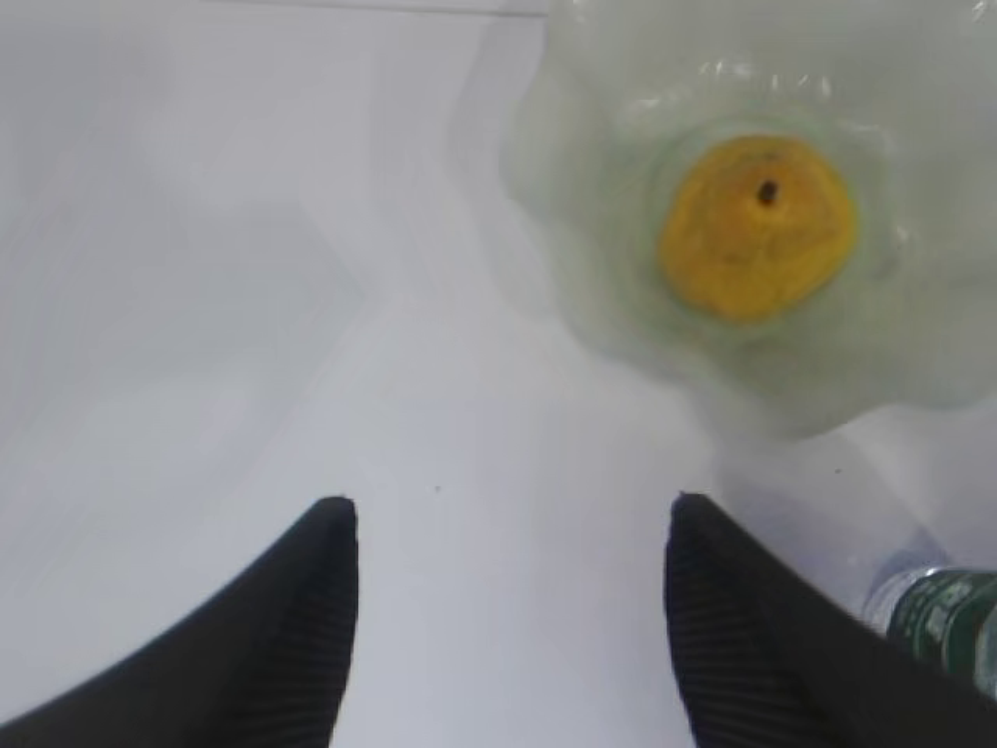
Query: How do I get my jaws over to the bottle? Need all three directions. (Unit: inches) Answer in JSON. Positive means right and up and forward.
Result: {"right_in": 5.5, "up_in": -3.7, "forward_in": 4.1}
Query: How far are the pincers' tips from the pear (inches)? Answer in JSON.
Result: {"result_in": 6.9}
Query: lateral offset of the plate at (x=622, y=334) from the end effector's fingertips. (Unit: inches) Answer in JSON. Positive means right.
Result: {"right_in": 1.9}
